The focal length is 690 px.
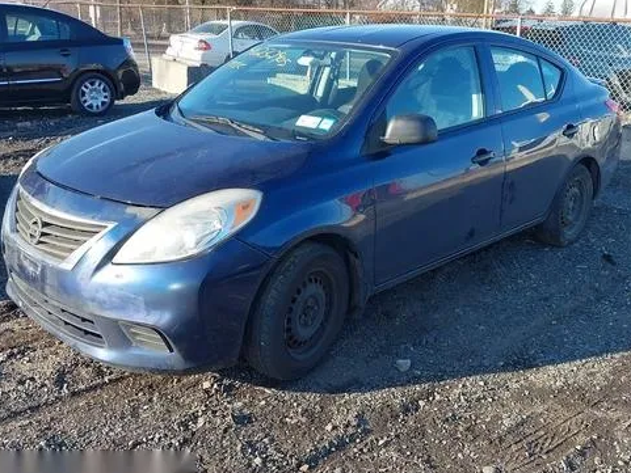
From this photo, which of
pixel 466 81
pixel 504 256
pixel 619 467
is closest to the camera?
pixel 619 467

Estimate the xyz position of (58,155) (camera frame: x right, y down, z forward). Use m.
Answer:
(-1.35, -0.43, 3.64)

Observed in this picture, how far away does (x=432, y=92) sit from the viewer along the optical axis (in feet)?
13.2

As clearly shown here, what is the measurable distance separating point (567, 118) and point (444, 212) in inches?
64.6

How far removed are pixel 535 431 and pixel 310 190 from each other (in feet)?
5.01

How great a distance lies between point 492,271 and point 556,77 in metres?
1.56

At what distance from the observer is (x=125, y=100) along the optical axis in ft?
41.8

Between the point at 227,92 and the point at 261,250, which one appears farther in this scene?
the point at 227,92

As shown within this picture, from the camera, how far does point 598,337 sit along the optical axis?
4.06m

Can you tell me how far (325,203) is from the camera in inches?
129

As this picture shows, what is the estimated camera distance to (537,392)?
3.47m

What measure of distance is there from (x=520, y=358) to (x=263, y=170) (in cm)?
178

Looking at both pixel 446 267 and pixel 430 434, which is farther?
pixel 446 267

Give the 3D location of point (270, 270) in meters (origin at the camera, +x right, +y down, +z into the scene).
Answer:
(-0.20, 0.15, 3.11)

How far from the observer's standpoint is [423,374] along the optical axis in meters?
3.57

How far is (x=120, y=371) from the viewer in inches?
137

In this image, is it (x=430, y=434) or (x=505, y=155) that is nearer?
(x=430, y=434)

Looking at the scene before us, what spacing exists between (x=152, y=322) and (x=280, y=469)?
801 millimetres

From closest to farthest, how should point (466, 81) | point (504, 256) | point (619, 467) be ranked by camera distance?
point (619, 467) < point (466, 81) < point (504, 256)

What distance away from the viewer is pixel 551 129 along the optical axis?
477 cm

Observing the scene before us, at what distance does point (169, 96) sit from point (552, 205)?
10030 millimetres

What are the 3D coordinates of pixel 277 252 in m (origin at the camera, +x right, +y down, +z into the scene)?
(-0.17, 0.07, 3.08)

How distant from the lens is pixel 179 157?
339cm
